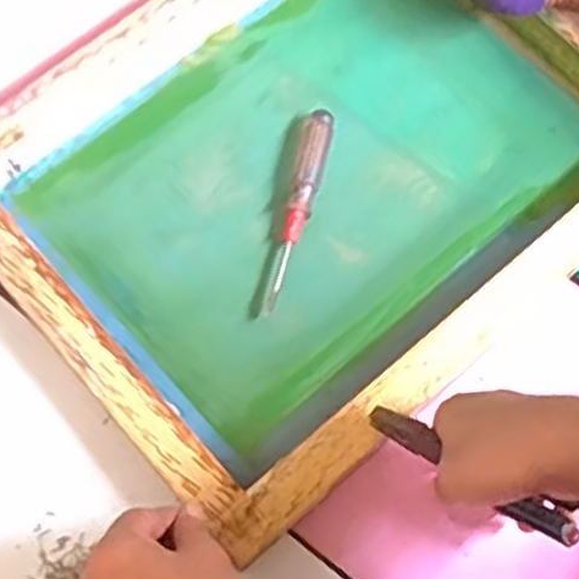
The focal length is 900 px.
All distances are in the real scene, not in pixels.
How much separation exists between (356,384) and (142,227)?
0.20 m

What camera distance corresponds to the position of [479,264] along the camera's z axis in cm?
65.3

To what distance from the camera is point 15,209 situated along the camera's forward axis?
68.8 centimetres

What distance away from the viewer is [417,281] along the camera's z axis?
25.78 inches

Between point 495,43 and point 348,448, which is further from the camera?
point 495,43

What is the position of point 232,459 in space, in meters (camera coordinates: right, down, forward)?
(-0.039, 0.118, 0.616)

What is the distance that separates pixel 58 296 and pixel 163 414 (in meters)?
0.11

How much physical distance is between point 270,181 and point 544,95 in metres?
0.22

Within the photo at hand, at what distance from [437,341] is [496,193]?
0.13 metres

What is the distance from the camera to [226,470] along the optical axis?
0.58 metres

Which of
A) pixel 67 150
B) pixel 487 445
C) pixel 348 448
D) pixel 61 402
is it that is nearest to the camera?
pixel 487 445

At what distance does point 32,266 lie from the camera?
0.64 meters

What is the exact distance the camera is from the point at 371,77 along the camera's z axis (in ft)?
2.34

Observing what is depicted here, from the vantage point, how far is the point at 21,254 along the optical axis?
2.105 feet

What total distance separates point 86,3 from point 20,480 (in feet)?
1.28

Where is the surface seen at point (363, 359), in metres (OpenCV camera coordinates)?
(0.053, 0.050, 0.634)

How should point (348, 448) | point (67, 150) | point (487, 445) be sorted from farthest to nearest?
point (67, 150) → point (348, 448) → point (487, 445)

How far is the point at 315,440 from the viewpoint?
586mm

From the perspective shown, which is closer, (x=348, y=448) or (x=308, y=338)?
(x=348, y=448)

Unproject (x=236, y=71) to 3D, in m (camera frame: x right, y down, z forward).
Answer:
(-0.040, -0.169, 0.725)

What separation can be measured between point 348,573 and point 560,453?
0.687 feet

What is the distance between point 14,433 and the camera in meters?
0.64
